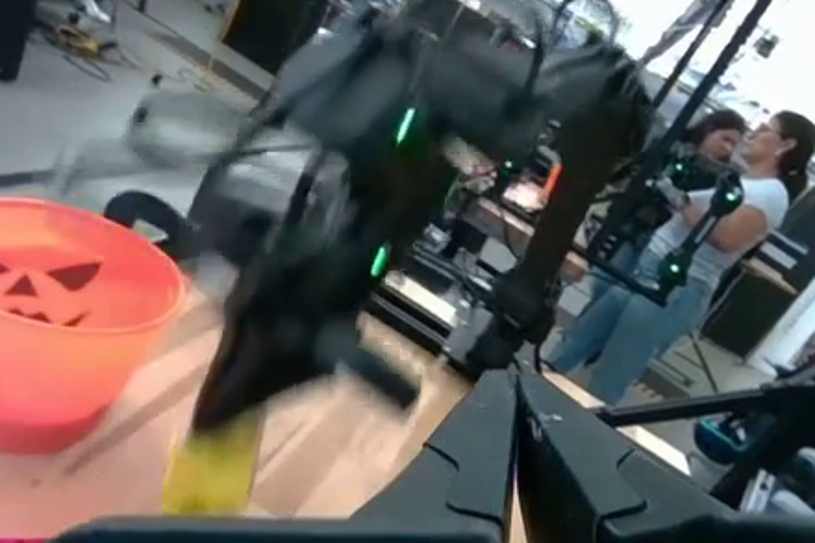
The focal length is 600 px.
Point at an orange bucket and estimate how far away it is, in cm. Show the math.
Location: (49, 290)
Opposite edges: (33, 201), (66, 445)
Size in pixels = sqrt((66 - 33)^2 + (445 - 201)^2) = 246 px
True size ≈ 17.0 cm
Depth = focal length * true size / size in pixels = 600 * 17.0 / 246 = 41.5 cm
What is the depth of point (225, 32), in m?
5.030
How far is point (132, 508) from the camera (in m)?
0.394
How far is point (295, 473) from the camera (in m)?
0.496
